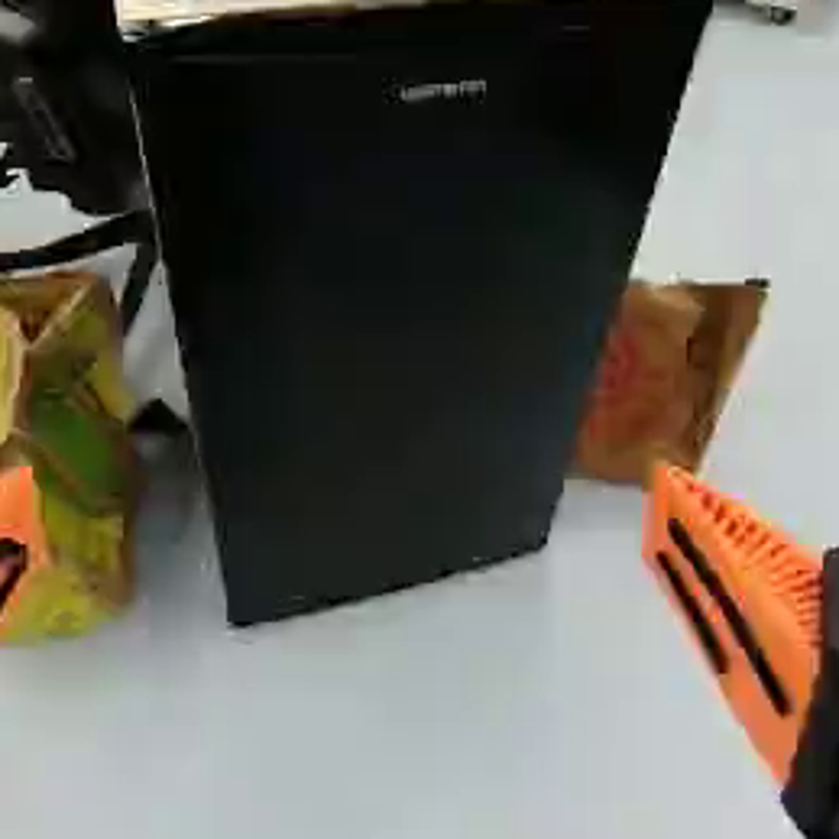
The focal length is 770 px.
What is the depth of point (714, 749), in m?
0.921
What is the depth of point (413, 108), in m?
0.601
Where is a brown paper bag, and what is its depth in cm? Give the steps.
Position in the image: (681, 335)
Edge pixels: (621, 482), (699, 286)
Size in pixels = √((699 - 621)² + (482 - 286)²) = 211 px
Physical size ≈ 32.4 cm
Distance from the camera = focal length · physical size / size in pixels = 770 · 32.4 / 211 = 118.2 cm
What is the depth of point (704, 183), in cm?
188.8
